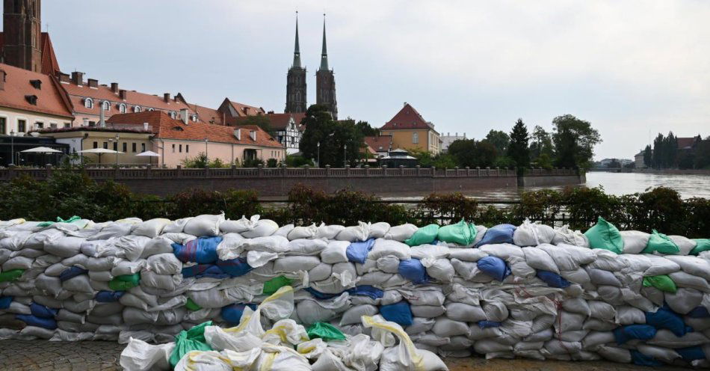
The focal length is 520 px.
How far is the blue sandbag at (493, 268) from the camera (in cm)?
457.8
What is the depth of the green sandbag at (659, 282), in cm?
437.9
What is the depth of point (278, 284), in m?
4.83
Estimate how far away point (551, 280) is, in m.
4.54
